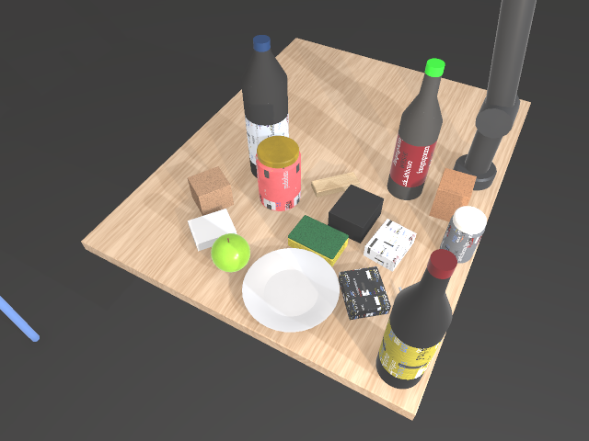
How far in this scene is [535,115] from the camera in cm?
259.5

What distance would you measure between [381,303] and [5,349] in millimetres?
1581

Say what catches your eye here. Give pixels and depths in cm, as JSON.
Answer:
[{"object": "jar", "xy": [279, 173], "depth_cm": 87.4}, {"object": "box", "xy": [211, 190], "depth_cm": 92.1}]

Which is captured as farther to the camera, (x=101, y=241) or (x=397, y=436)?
(x=397, y=436)

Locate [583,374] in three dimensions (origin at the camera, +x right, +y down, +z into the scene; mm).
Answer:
(1033, 550, 1648)

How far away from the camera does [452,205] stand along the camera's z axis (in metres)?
0.91

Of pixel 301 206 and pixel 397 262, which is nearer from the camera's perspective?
pixel 397 262

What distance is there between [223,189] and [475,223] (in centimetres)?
48.1

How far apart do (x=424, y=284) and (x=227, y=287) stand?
0.41 meters

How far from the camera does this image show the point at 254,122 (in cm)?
90.5

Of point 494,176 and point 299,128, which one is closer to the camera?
point 494,176

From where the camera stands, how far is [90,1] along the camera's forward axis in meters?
3.53

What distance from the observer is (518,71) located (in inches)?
31.70

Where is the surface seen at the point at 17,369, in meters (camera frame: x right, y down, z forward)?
(-1.008, 0.543, 1.676)

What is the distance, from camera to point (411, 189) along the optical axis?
958 millimetres

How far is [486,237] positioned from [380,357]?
1520mm

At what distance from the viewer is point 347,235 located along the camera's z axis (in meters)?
0.88

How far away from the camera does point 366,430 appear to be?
1.53m
